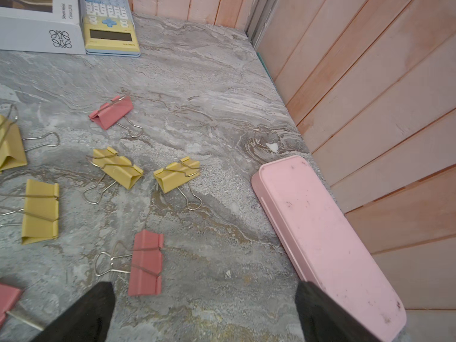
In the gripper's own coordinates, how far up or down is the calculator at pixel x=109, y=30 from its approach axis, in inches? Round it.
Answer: Estimate: 6 in up.
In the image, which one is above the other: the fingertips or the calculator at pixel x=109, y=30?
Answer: In the image, the calculator at pixel x=109, y=30 is above the fingertips.
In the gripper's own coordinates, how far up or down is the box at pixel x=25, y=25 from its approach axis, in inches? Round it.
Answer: Estimate: 5 in up.
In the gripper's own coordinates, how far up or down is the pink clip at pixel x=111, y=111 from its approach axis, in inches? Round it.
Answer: Estimate: 2 in up.
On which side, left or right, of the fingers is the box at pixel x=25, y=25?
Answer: left
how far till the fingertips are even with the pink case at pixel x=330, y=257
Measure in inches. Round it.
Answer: Around 4 in to go.
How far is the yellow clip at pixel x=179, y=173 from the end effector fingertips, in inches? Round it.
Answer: The yellow clip at pixel x=179, y=173 is 6 in away.
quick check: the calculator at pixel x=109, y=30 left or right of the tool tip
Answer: Should be left.
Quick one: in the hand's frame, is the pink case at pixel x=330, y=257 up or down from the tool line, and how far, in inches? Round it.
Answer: Go 3 in down.
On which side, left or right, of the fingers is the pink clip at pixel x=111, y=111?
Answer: My answer: left.
